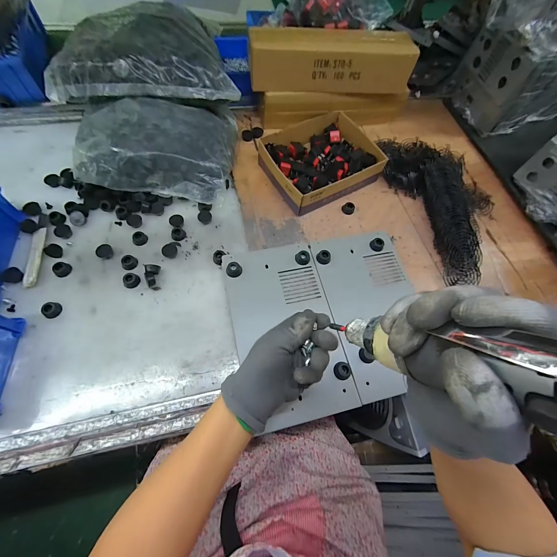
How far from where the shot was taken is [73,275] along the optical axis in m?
0.45

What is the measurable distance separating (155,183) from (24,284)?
10.20 inches

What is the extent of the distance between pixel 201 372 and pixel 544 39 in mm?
773

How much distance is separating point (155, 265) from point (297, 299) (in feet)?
0.78

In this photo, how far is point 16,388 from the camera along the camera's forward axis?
37.6cm

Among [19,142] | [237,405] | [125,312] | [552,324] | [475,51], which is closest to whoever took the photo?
[552,324]

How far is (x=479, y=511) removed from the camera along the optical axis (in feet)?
0.78

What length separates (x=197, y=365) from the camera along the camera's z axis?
1.329 feet

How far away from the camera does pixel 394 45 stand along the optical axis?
51.4 cm

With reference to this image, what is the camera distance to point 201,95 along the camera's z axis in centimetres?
49.8

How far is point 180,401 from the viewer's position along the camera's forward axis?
0.38m

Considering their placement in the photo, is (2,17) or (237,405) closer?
(237,405)

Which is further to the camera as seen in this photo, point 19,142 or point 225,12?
point 225,12

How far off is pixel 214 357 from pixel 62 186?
1.412 ft

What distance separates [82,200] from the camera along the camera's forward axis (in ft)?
1.63

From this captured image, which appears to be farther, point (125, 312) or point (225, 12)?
point (225, 12)

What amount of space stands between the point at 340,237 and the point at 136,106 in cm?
43.3

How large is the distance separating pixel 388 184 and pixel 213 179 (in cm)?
35.8

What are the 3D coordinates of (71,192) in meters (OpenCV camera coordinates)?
(-0.380, -0.158, 0.506)

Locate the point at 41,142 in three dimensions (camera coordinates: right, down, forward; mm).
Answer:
(-468, -268, 543)

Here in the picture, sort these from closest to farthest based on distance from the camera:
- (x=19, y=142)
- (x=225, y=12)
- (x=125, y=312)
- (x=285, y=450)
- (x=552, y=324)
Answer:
(x=552, y=324) → (x=125, y=312) → (x=285, y=450) → (x=19, y=142) → (x=225, y=12)

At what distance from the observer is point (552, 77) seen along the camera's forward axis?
531mm

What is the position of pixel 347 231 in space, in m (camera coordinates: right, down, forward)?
(0.132, -0.090, 0.524)
